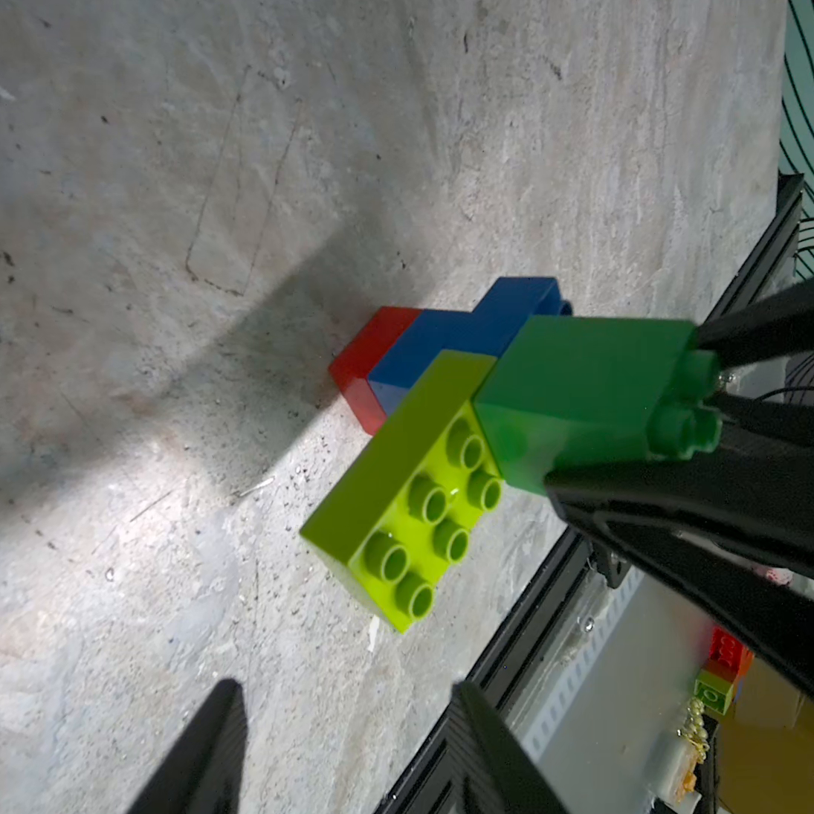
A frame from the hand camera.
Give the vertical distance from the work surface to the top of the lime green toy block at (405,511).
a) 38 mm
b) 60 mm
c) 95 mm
b
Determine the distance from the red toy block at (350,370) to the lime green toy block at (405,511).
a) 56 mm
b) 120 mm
a
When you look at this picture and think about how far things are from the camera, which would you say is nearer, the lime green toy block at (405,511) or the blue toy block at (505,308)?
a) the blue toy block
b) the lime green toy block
b
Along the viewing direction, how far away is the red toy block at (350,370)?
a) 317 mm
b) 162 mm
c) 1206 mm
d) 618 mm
b
